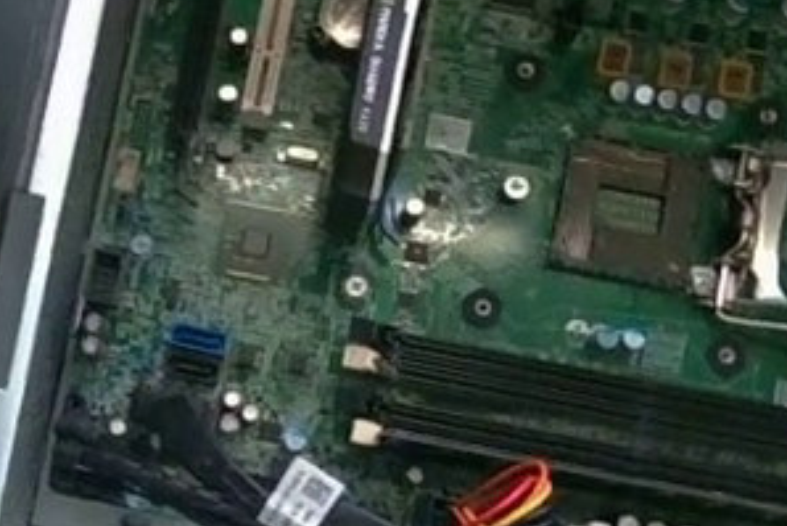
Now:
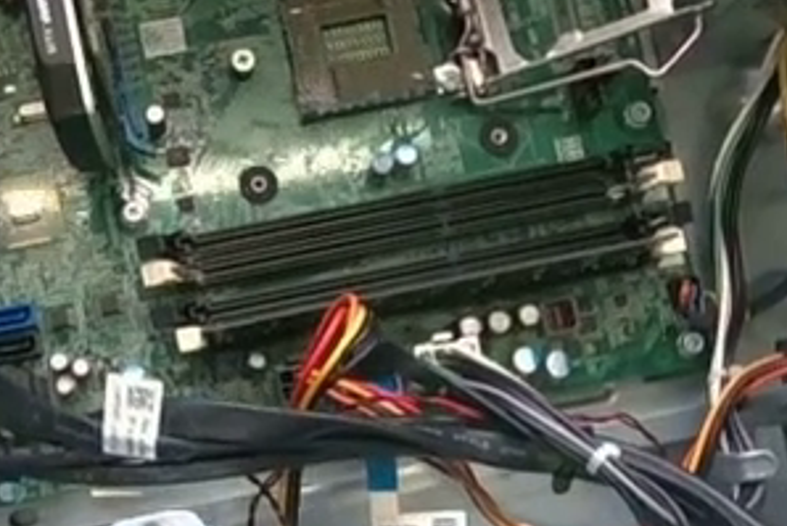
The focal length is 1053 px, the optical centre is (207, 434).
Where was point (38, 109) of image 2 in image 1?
[306, 157]
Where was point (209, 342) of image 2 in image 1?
[380, 443]
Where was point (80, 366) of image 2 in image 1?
[250, 411]
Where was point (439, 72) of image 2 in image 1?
[695, 272]
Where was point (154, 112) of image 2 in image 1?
[415, 204]
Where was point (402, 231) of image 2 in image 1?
[599, 408]
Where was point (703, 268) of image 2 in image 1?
out of view
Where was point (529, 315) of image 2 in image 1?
out of view
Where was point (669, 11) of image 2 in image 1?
out of view
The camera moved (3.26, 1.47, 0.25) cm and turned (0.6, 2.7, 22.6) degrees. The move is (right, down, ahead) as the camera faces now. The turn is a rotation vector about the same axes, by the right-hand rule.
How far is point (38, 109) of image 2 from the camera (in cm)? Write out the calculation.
Match in image 1: (306, 157)
Lens distortion: small
Corrected for the turn = (306, 157) rotated by (-0.6, -2.7, -22.6) degrees = (146, 162)
Disparity in x = 146 − 38 = 108 px
Pixels from centre = 146 − 207 = -61 px
Depth = (focal length × move right − pixels from centre × move ahead) ÷ disparity = (1053 × 3.26 − (-61) × 0.25) ÷ 108 = (3432.78 − (-15.25)) ÷ 108 = 3448.03 ÷ 108 = 31.9 cm
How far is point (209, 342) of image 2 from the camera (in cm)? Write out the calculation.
Match in image 1: (380, 443)
Lens distortion: small
Corrected for the turn = (380, 443) rotated by (-0.6, -2.7, -22.6) degrees = (323, 397)
Disparity in x = 323 − 209 = 114 px
Pixels from centre = 323 − 207 = 116 px
Depth = (focal length × move right − pixels from centre × move ahead) ÷ disparity = (1053 × 3.26 − 116 × 0.25) ÷ 114 = (3432.78 − 29) ÷ 114 = 3403.78 ÷ 114 = 29.9 cm
